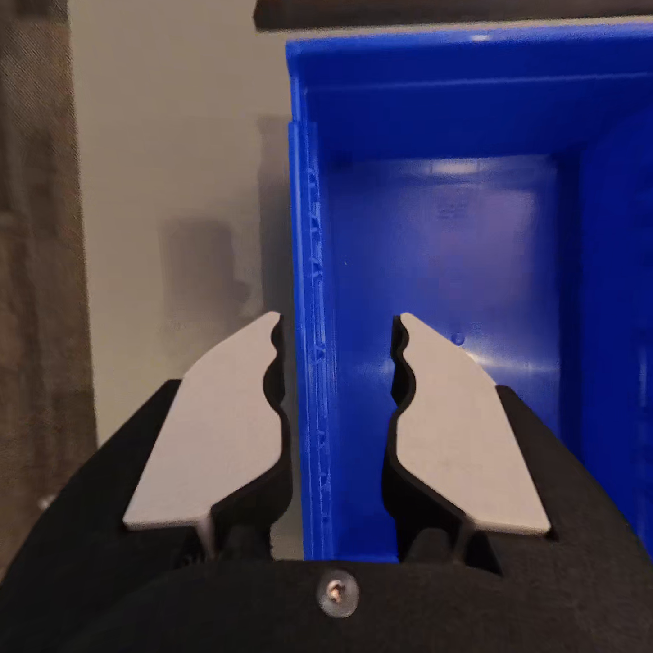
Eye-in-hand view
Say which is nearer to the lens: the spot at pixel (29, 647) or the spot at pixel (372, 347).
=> The spot at pixel (29, 647)
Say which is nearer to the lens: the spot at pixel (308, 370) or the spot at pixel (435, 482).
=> The spot at pixel (435, 482)
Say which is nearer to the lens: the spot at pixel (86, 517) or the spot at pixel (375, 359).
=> The spot at pixel (86, 517)
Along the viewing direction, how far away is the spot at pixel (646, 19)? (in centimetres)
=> ~25.5 cm
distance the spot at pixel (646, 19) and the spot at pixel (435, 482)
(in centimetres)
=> ~37.2 cm
